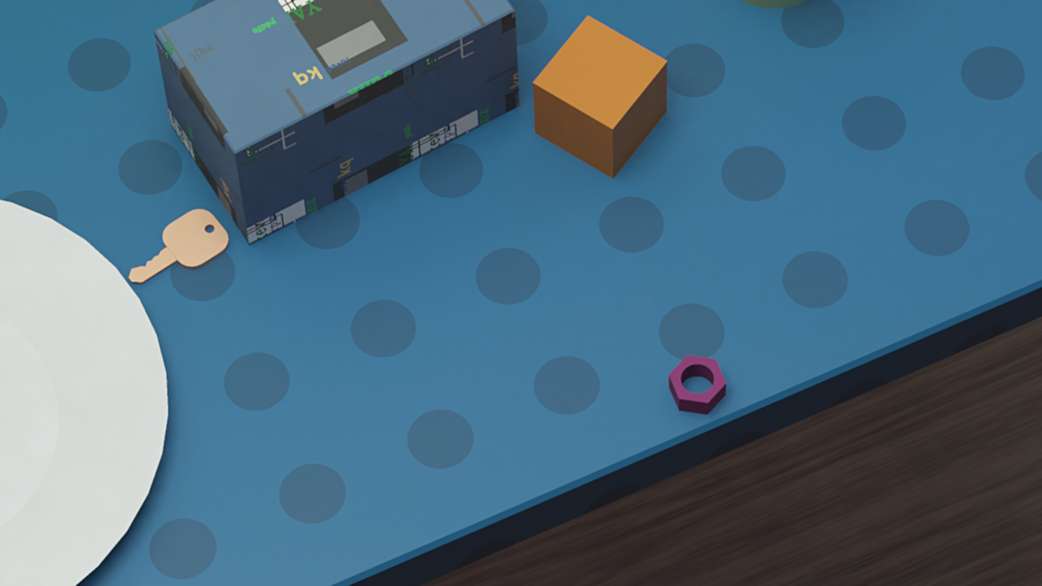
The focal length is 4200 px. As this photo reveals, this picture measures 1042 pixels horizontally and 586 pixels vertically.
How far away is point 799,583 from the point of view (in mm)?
2251

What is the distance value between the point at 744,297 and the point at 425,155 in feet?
0.46

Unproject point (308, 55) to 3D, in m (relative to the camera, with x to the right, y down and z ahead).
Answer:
(-0.081, -0.091, 1.606)

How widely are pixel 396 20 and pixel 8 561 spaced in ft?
0.83

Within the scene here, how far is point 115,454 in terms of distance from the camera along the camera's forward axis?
159.2cm

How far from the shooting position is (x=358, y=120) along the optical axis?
161.6cm

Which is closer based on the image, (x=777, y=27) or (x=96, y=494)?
(x=96, y=494)

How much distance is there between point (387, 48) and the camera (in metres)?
1.61

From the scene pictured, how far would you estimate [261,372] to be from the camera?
63.81 inches

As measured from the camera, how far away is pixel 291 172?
1.62 meters

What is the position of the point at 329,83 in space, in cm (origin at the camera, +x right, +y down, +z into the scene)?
(-7.3, -8.0, 160.0)

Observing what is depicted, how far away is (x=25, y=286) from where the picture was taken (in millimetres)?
1630

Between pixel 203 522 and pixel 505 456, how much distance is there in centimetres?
11.7

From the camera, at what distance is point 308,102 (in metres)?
1.60

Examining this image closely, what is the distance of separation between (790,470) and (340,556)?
0.73m
